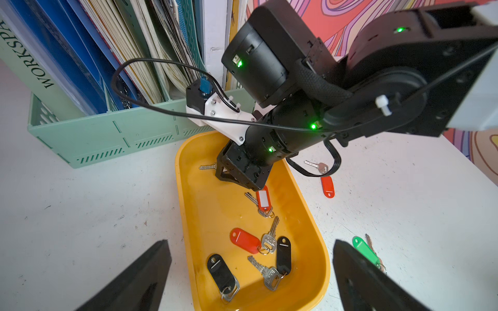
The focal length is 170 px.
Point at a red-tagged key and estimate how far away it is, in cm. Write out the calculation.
Position in the image: (242, 239)
Edges: (230, 232), (259, 248)
Apparent size = sqrt((259 - 230)^2 + (248 - 232)^2) = 33 px
True size: about 5.0 cm
Distance from the camera = focal length * true size / apparent size = 170 * 5.0 / 33 = 25.8 cm
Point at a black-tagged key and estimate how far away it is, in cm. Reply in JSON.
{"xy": [284, 267], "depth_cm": 25.4}
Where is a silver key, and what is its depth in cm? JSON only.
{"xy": [272, 277], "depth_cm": 24.6}
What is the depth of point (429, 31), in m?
0.10
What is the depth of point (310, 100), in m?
0.15
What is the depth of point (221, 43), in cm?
32.6
